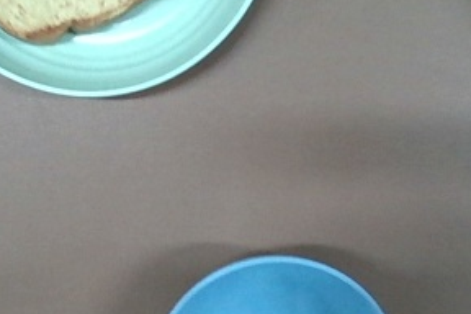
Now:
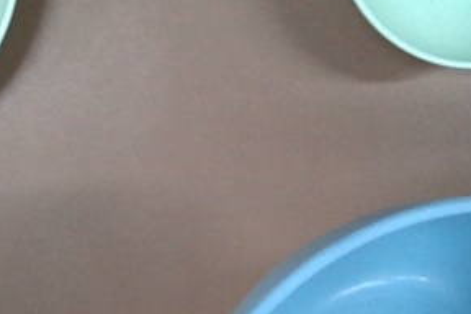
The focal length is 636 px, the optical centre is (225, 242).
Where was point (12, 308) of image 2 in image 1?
[195, 272]
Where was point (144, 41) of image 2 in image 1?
[362, 28]
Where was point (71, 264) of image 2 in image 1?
[258, 235]
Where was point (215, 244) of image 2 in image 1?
[398, 228]
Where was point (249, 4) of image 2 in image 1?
[465, 3]
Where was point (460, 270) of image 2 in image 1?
out of view
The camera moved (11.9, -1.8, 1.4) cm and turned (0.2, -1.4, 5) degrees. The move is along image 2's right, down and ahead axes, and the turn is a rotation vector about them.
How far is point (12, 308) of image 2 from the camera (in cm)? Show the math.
Match in image 1: (195, 272)
Lens distortion: small
Without the rotation = (195, 272) rotated by (-0.2, 1.4, -5) degrees = (213, 276)
Parallax in x = 213 − 12 = 201 px
Pixels from centre = 213 − 225 = -12 px
Depth = (focal length × move right − pixels from centre × move ahead) ÷ parallax = (636 × 11.9 − (-12) × 1.4) ÷ 201 = (7568.4 − (-16.8)) ÷ 201 = 7585.2 ÷ 201 = 37.7 cm
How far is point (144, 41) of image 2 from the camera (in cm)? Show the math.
Match in image 1: (362, 28)
Lens distortion: small
Without the rotation = (362, 28) rotated by (-0.2, 1.4, -5) degrees = (359, 18)
Parallax in x = 359 − 144 = 215 px
Pixels from centre = 359 − 225 = 134 px
Depth = (focal length × move right − pixels from centre × move ahead) ÷ parallax = (636 × 11.9 − 134 × 1.4) ÷ 215 = (7568.4 − 187.6) ÷ 215 = 7380.8 ÷ 215 = 34.3 cm
